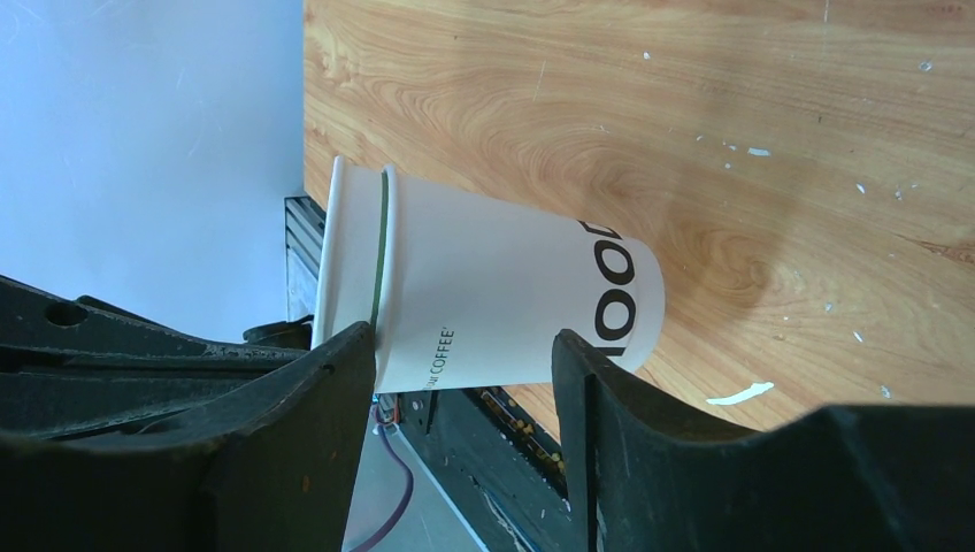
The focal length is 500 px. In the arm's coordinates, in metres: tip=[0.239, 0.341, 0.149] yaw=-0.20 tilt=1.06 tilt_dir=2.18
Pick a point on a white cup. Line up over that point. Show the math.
White cup: pixel (471, 273)
Where the gripper would land: (534, 313)
Error right in the image ≈ -0.009 m
Error up in the image ≈ 0.015 m
Image right, in the arm's axes = (cos(yaw), sin(yaw)) = (cos(-0.20), sin(-0.20)) = (0.980, -0.199)
Image up, in the arm's axes = (-sin(yaw), cos(yaw)) = (0.199, 0.980)
Move = error right × image right + error up × image up = -0.009 × (0.980, -0.199) + 0.015 × (0.199, 0.980) = (-0.006, 0.016) m
Target = tip + move = (0.239, 0.341) + (-0.006, 0.016) = (0.233, 0.357) m
Length of the move = √((-0.006)² + 0.016²) = 0.017 m
Lined up already (within 0.02 m)? 0.017 < 0.02, so yes
